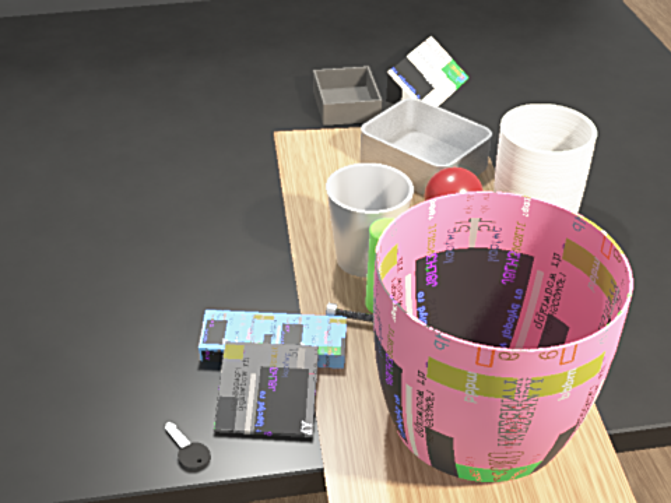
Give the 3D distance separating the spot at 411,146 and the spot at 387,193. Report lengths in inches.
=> 7
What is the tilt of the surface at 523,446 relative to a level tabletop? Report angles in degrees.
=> 80
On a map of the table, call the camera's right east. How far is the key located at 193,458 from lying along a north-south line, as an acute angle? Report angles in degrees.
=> 38
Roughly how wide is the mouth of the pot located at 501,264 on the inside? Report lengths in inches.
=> 7
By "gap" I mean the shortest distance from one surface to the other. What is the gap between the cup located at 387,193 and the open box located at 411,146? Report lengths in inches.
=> 3
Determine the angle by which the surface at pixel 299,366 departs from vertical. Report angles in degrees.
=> 79
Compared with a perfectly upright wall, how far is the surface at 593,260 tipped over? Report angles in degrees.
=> 1
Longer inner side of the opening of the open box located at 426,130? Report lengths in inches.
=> 4
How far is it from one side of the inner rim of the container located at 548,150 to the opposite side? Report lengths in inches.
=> 3
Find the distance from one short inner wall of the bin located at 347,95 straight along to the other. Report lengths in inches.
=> 3
